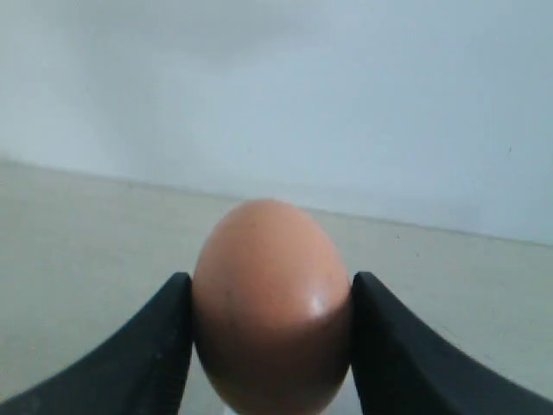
What's the depth to the brown egg at pixel (272, 312)?
A) 171 millimetres
B) 94 millimetres
Answer: B
Estimate depth: the spot at pixel (308, 272).
A) 99 millimetres
B) 184 millimetres
Answer: A
dist the brown egg at pixel (272, 312) to the spot at pixel (151, 239)?
A) 364 millimetres
B) 192 millimetres
Answer: A
From the spot at pixel (38, 184), how far is the spot at pixel (181, 308)?
A) 287 millimetres
B) 486 millimetres
Answer: B
Give me the depth of the spot at pixel (193, 89).
A) 395 millimetres
B) 227 millimetres
C) 130 millimetres
Answer: A
From the camera, how far is the spot at pixel (151, 239)?
A) 639 millimetres
B) 435 millimetres
Answer: B
Which one is farther, camera-wise: the spot at pixel (151, 373) or the spot at pixel (518, 260)?
A) the spot at pixel (151, 373)
B) the spot at pixel (518, 260)
Answer: B
